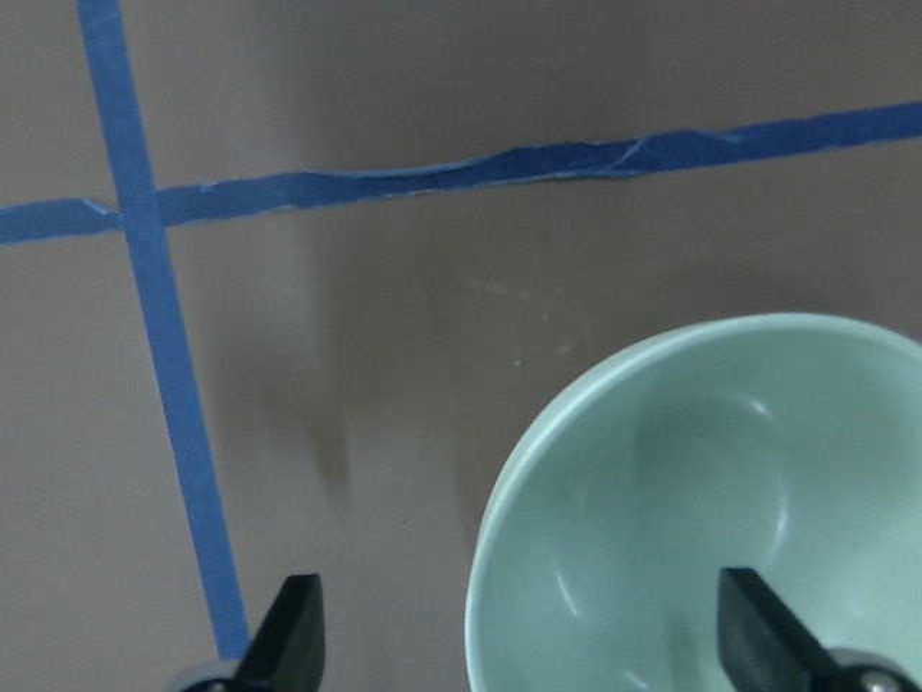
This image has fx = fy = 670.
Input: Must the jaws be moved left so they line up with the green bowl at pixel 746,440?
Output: No.
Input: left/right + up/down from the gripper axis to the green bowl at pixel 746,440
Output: Right by 2.7 inches; up by 1.1 inches.
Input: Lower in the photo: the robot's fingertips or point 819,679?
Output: Point 819,679.
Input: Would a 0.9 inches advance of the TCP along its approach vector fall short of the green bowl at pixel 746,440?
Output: Yes.
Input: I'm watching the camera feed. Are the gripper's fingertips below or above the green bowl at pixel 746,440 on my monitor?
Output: Below.
